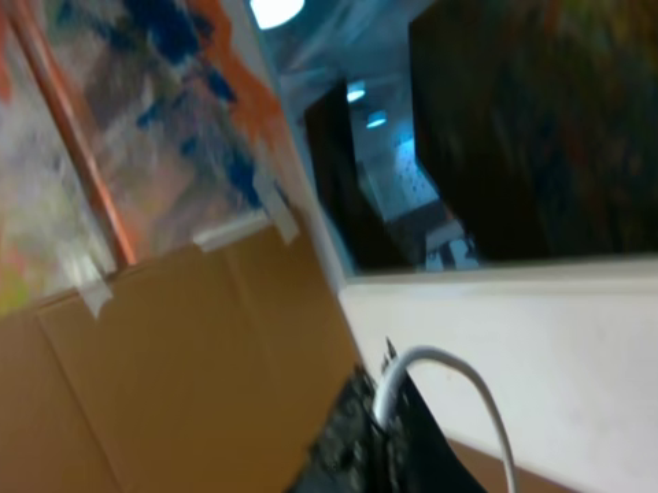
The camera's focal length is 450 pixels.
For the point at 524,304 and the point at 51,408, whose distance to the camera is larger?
point at 51,408
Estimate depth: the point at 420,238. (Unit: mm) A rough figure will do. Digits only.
954
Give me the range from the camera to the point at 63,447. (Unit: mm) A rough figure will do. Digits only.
898
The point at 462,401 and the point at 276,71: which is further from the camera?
point at 276,71
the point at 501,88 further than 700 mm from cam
yes
